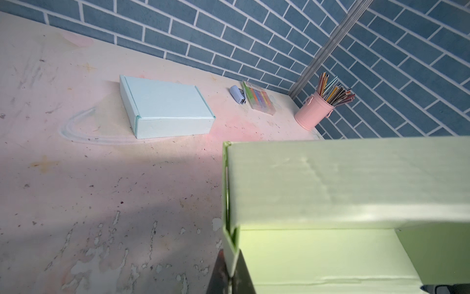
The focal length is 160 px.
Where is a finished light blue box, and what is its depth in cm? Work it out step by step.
Location: (167, 107)
Edges: (166, 81), (170, 136)
Apparent span = √((170 - 166)² + (136 - 81)²) = 55 px
Actual span ≈ 11.3 cm
Distance = focal length · actual span / apparent span = 160 · 11.3 / 55 = 32.9 cm
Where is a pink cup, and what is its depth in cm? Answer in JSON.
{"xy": [315, 109], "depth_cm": 62.6}
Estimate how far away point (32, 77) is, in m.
0.262
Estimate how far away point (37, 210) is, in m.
0.177
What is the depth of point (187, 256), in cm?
21.7
